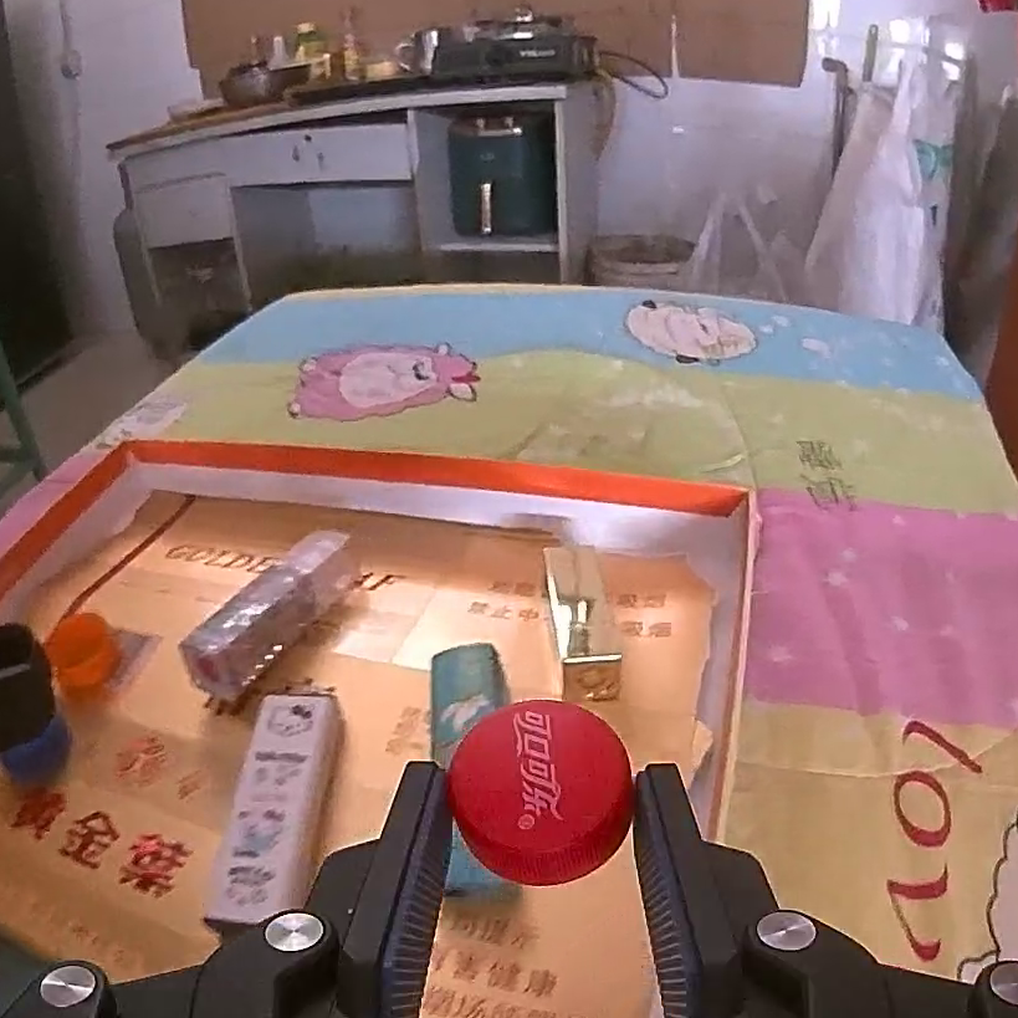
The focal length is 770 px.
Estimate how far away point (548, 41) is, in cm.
126.5
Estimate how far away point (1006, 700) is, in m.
0.236
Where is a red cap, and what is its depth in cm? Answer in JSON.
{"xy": [537, 776], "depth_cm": 11.7}
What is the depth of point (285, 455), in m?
0.320
